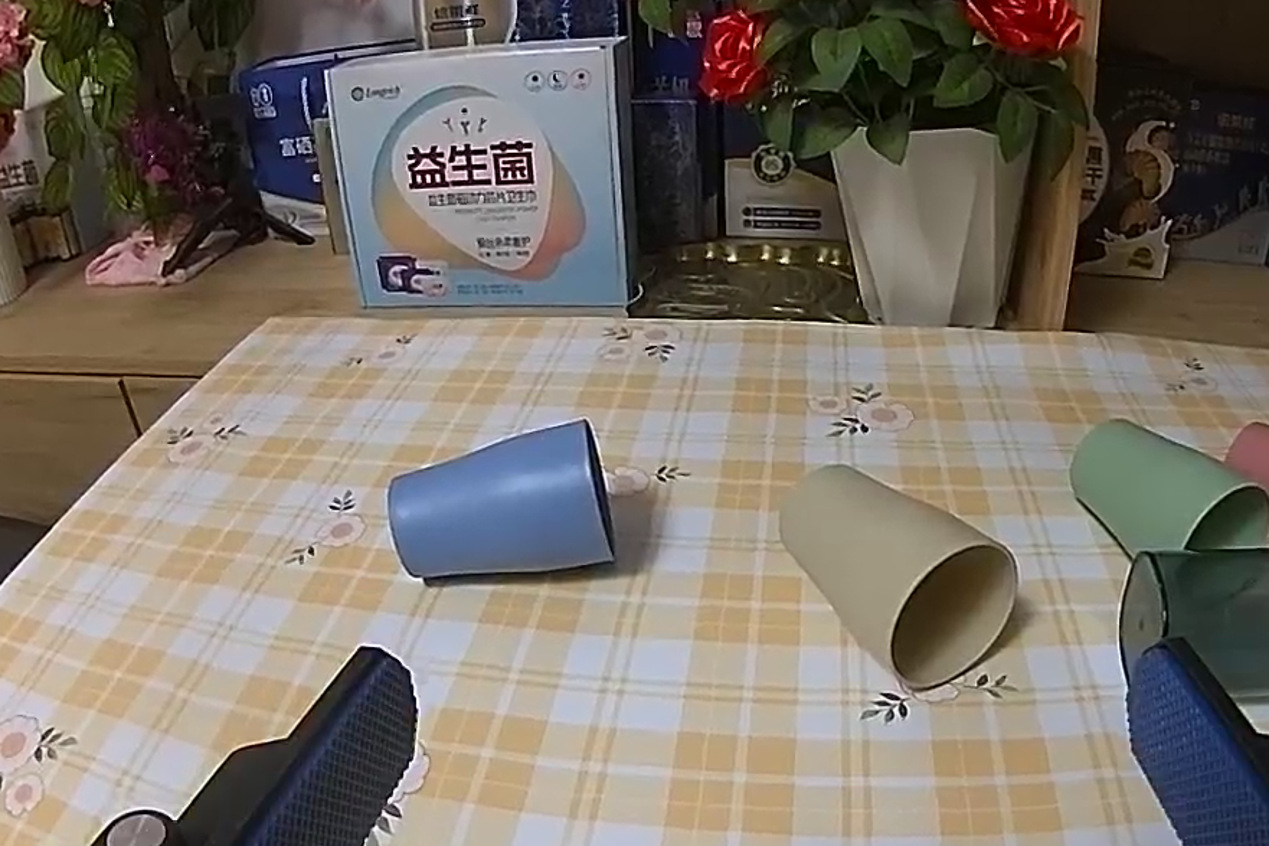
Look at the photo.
Query: If the boxed product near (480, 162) is towed to the left on screen, is it being pulled toward the green cup near (1151, 493)?
A: no
B: yes
Result: A
Query: With x set to the boxed product's center column, would img[:, x:] contain the beige cup near (903, 571)'s center?
A: no
B: yes
Result: B
Query: Seen by the camera, which item is not farther right, the beige cup near (903, 571) or the green cup near (1151, 493)?
A: the beige cup
B: the green cup
Result: A
